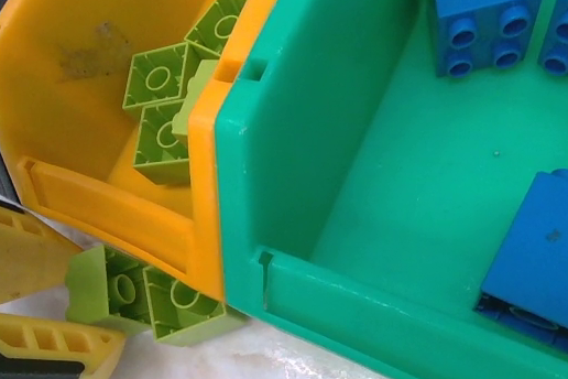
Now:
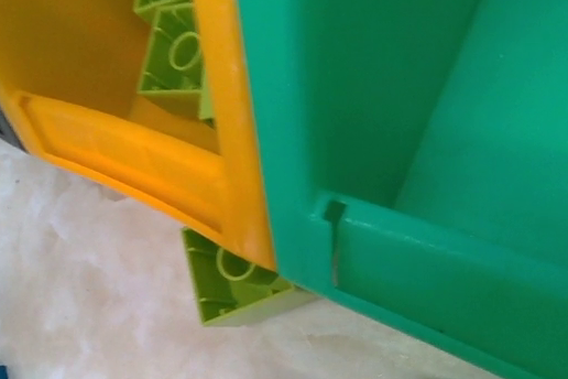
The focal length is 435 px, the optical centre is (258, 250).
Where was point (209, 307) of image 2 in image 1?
[160, 329]
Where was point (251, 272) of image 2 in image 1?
[195, 302]
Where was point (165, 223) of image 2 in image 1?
hidden
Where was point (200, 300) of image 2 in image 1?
[155, 322]
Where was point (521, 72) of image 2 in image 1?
[384, 176]
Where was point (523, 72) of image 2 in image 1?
[386, 176]
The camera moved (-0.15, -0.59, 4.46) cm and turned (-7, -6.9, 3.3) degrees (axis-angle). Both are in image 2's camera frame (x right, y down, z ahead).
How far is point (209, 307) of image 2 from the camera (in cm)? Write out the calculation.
Same point in image 1: (160, 329)
Lens distortion: small
Without the rotation = (160, 329) rotated by (7, 6.9, -3.3) degrees = (218, 278)
Parallax in y = 278 - 307 = -29 px
Pixels from centre = 278 - 250 = 28 px
Depth = (focal length · move down - pixels from centre · move ahead) / parallax = (435 · (-0.59) - 28 · 4.46) / (-29) = (-256.65 - 124.88) / (-29) = -381.53 / (-29) = 13.2 cm
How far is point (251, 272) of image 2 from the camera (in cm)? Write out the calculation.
Same point in image 1: (195, 302)
Lens distortion: small
Without the rotation = (195, 302) rotated by (7, 6.9, -3.3) degrees = (250, 250)
Parallax in y = 250 - 272 = -22 px
Pixels from centre = 250 - 250 = 0 px
Depth = (focal length · move down - pixels from centre · move ahead) / parallax = (435 · (-0.59) - 0 · 4.46) / (-22) = (-256.65 - 0) / (-22) = -256.65 / (-22) = 11.7 cm
